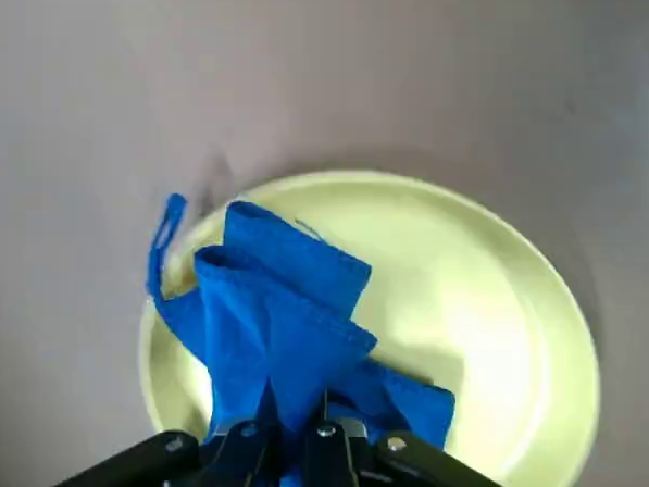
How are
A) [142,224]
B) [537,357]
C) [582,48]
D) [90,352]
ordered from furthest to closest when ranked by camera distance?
[90,352] > [142,224] > [537,357] > [582,48]

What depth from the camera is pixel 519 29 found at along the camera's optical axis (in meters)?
0.15

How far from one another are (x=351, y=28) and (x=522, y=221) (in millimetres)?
100

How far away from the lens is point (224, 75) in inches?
6.84

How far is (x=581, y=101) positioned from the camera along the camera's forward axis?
0.506 ft

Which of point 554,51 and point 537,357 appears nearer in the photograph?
point 554,51

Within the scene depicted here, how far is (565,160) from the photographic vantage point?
6.28 inches

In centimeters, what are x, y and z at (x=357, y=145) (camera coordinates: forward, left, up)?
(17.1, -1.3, 4.0)

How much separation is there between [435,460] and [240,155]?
5.35 inches

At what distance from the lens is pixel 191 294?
0.17 metres

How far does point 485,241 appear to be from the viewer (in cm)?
16.6

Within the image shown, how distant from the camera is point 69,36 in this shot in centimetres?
18.1

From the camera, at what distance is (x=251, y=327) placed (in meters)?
0.14

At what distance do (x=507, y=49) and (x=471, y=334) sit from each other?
0.11m

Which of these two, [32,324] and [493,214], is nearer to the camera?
[493,214]

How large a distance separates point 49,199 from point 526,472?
255mm

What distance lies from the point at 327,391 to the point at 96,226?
13.9cm

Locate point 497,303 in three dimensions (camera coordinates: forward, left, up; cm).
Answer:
(17.2, -7.1, -2.5)

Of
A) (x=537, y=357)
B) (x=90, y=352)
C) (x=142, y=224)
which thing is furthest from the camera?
(x=90, y=352)

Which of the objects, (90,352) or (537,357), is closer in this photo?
(537,357)

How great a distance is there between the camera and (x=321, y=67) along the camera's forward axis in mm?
167

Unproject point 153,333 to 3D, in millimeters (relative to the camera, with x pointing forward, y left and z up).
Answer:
(192, 78, -41)

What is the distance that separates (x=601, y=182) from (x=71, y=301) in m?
0.25
